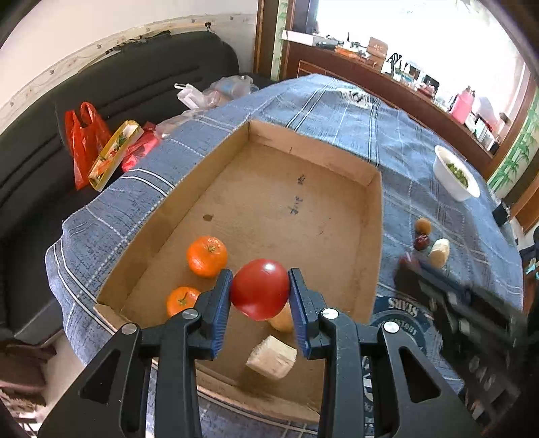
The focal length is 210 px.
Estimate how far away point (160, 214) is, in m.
0.182
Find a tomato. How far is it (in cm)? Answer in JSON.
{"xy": [261, 286], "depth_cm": 10.0}
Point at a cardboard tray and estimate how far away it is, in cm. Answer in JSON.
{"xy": [278, 193], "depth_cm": 24.8}
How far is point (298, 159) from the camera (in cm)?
29.1
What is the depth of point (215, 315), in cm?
7.9
